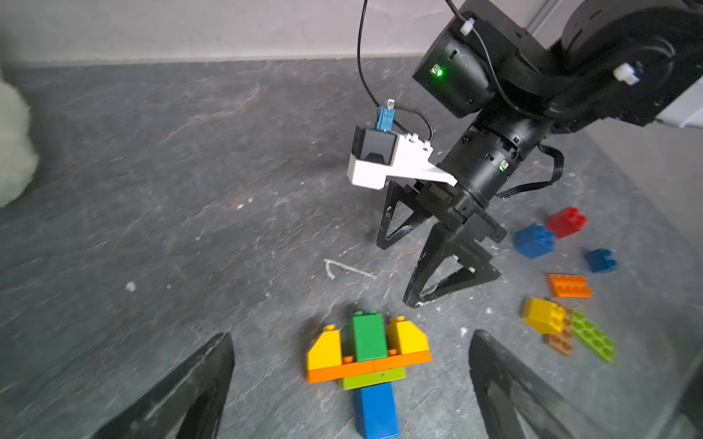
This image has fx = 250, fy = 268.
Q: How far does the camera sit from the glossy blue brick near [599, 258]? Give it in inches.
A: roughly 15.8 inches
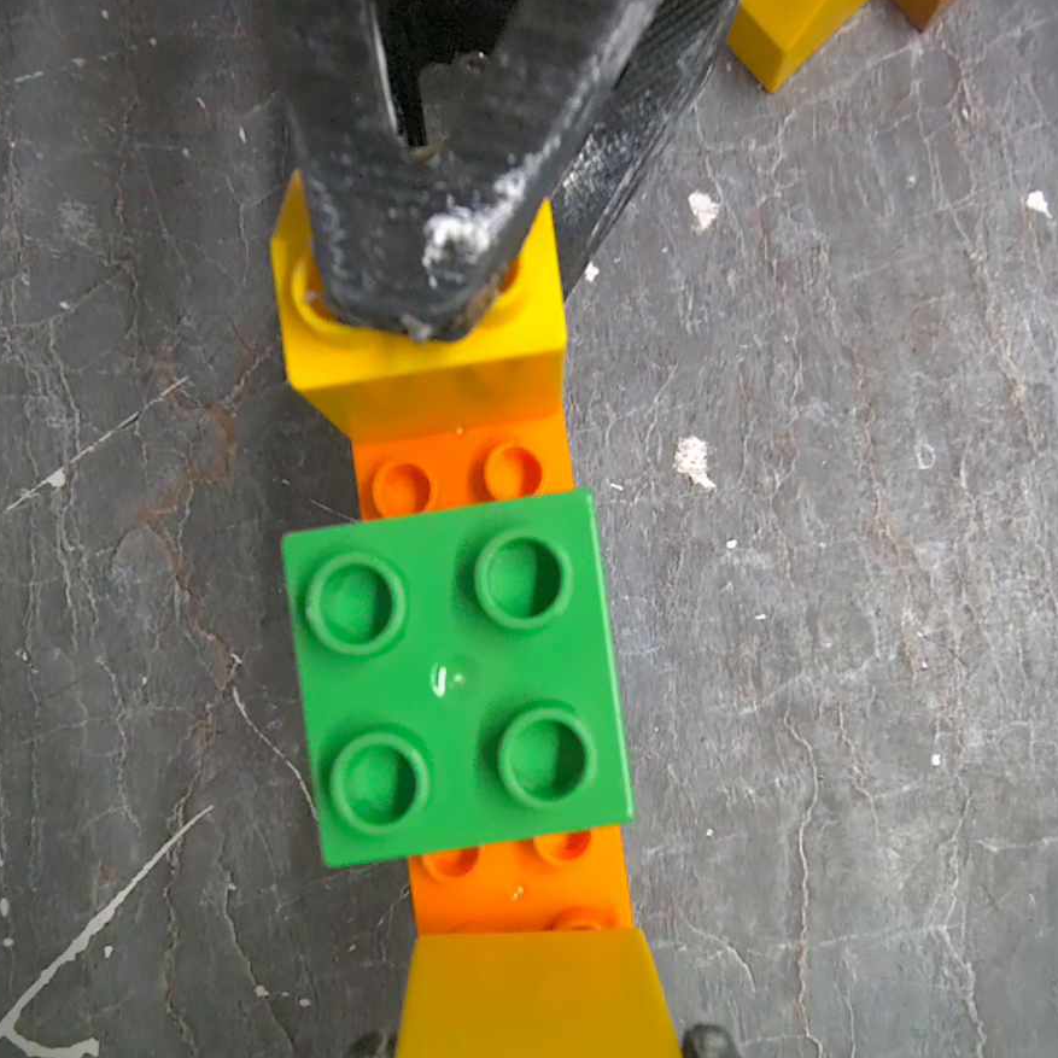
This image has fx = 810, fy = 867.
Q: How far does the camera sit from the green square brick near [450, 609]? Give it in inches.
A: roughly 3.6 inches
